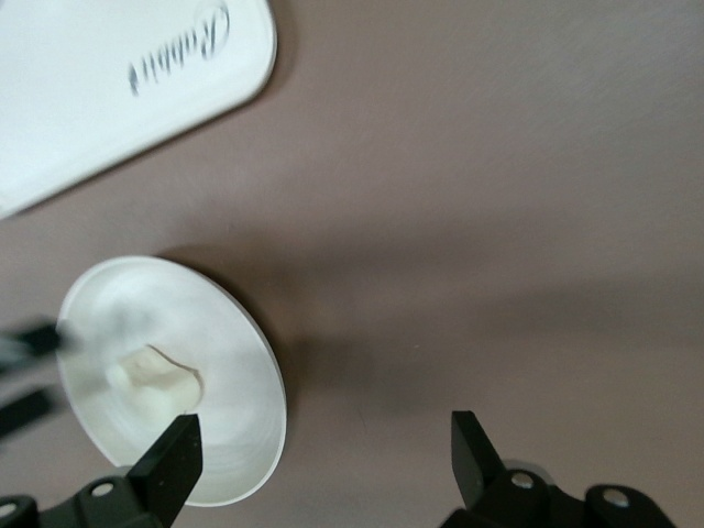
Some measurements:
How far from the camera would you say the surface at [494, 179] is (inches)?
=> 8.9
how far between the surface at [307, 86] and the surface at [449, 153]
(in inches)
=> 3.6
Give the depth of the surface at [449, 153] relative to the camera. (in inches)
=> 9.0
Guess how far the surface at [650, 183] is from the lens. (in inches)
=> 8.0
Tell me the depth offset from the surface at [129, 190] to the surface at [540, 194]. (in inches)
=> -3.2
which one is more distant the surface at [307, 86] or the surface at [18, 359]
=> surface at [18, 359]
